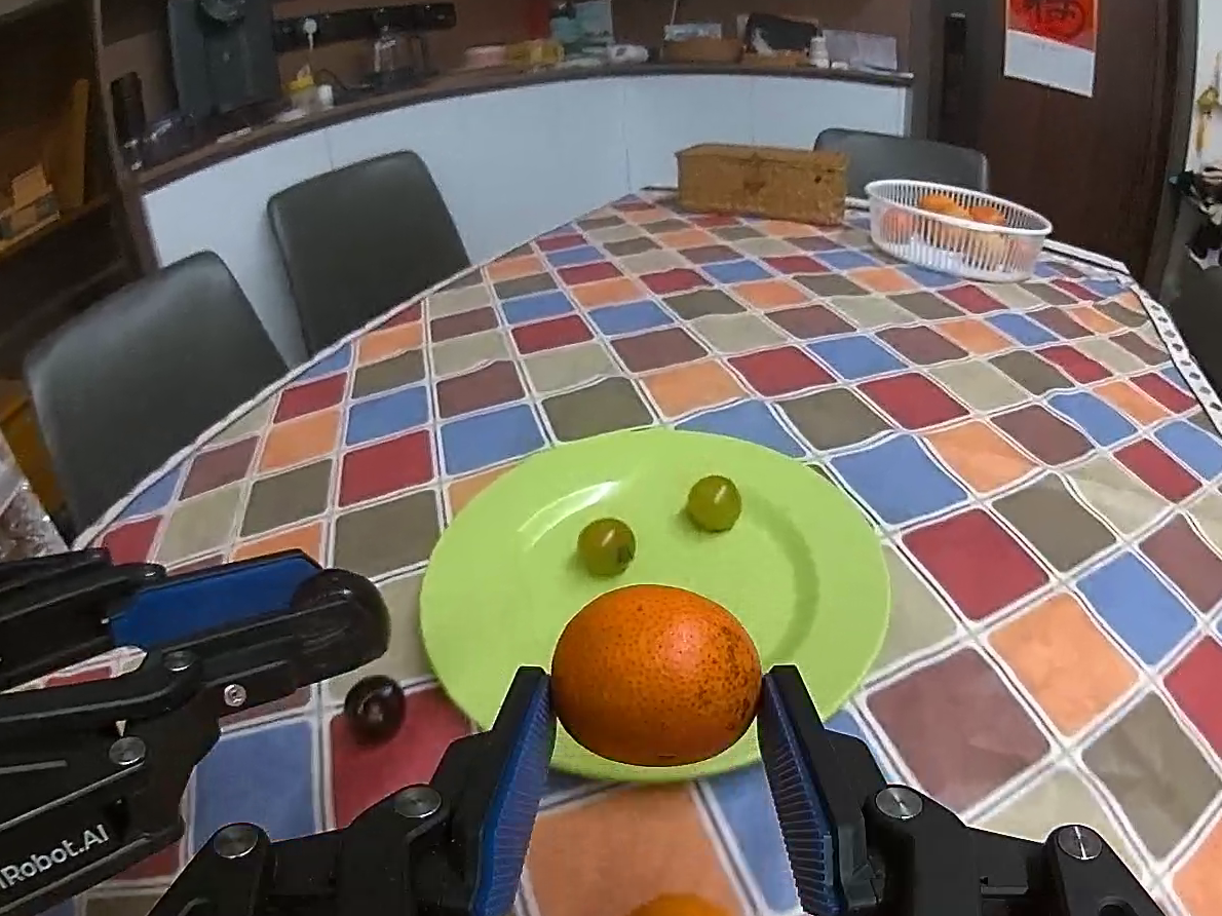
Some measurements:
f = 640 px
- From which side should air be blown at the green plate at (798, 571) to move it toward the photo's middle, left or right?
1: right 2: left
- 1
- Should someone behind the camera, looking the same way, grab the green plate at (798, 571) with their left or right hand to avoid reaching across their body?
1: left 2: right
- 2
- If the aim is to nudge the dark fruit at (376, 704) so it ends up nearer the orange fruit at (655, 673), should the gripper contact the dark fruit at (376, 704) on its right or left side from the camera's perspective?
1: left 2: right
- 1
